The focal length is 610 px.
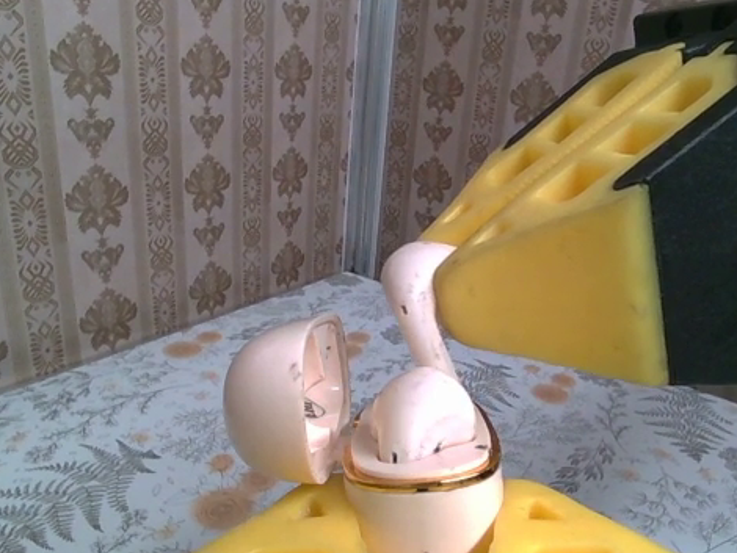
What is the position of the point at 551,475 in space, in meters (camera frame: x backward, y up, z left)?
(-0.523, -0.176, -0.161)

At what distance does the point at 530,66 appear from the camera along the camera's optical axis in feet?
2.59

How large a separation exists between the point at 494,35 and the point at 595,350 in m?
0.80

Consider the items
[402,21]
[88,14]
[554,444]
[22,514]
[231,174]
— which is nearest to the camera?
[22,514]

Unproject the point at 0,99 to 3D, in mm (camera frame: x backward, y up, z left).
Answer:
(-568, 157, 325)

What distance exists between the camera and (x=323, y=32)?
853 mm

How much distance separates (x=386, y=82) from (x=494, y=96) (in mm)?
177

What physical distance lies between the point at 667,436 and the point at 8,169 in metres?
0.68

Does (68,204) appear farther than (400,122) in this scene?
No

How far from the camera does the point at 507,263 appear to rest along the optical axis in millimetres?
97

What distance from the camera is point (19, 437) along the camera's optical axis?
0.53 m

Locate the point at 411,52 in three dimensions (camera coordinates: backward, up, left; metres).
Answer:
(-0.895, 0.327, -0.064)

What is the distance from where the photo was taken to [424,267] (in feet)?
0.34

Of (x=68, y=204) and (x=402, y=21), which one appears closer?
(x=68, y=204)

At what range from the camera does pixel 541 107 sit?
2.604 ft

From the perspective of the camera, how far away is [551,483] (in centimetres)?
51.3

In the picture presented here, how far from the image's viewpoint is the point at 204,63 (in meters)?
0.72

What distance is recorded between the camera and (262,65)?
30.95 inches

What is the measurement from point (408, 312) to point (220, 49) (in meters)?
0.71

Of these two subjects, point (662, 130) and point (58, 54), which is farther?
point (58, 54)

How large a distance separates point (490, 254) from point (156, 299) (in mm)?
711

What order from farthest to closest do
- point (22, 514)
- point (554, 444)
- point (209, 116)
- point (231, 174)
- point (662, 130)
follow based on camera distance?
point (231, 174) → point (209, 116) → point (554, 444) → point (22, 514) → point (662, 130)

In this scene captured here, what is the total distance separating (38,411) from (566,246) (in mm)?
594
